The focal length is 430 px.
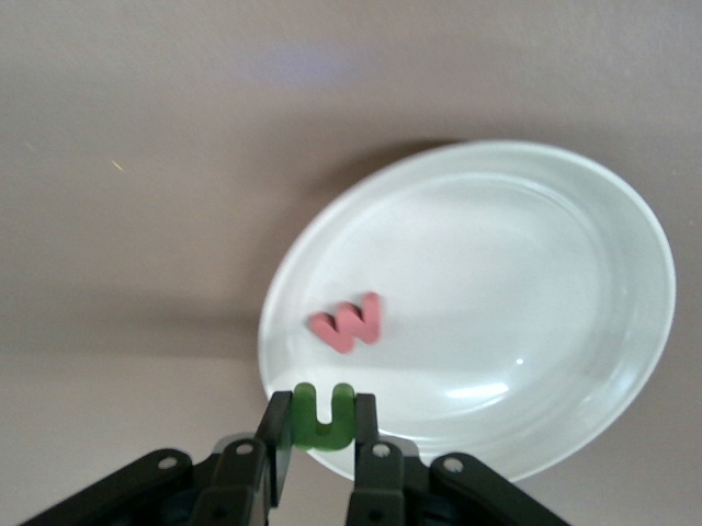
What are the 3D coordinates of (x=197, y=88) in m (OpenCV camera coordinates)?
(-0.062, -0.070, 0.168)

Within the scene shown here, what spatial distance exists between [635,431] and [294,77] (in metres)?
0.292

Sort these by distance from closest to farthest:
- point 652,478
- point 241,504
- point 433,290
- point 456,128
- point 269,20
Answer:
1. point 241,504
2. point 269,20
3. point 456,128
4. point 433,290
5. point 652,478

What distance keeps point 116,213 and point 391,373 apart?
0.508 feet

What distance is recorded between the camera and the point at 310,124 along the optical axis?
17.7 cm

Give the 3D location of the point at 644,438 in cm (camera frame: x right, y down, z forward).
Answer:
(18.9, 11.3, 27.3)

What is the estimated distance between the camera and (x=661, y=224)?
0.210 metres

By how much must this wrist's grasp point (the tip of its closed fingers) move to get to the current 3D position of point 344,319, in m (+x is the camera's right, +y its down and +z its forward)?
(0.007, -0.033, 0.042)

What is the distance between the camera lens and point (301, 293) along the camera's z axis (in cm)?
19.5

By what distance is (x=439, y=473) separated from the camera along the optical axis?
4.18 inches

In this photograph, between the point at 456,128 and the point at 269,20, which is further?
the point at 456,128

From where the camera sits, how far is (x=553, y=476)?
281mm

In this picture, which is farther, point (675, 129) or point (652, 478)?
point (652, 478)

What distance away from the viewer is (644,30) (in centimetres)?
17.2

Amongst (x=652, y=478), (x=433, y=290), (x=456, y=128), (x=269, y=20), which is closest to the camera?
(x=269, y=20)

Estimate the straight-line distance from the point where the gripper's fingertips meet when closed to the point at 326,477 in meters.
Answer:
0.125

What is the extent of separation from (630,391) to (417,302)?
0.125m

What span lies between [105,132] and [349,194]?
0.103 meters

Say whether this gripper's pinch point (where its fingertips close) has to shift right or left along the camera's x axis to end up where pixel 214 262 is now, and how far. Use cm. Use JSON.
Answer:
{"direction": "left", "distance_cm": 5.5}

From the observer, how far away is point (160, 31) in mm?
159

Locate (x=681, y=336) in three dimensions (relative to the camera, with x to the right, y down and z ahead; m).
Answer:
(0.188, 0.041, 0.241)

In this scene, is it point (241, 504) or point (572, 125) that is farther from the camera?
point (572, 125)

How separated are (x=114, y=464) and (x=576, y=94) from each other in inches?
12.21

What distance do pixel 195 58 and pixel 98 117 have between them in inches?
1.85

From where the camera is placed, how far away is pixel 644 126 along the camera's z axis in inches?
7.44

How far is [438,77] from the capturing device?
173 millimetres

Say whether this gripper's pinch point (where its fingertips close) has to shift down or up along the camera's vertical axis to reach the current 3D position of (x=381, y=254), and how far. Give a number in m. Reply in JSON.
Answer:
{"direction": "up", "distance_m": 0.064}
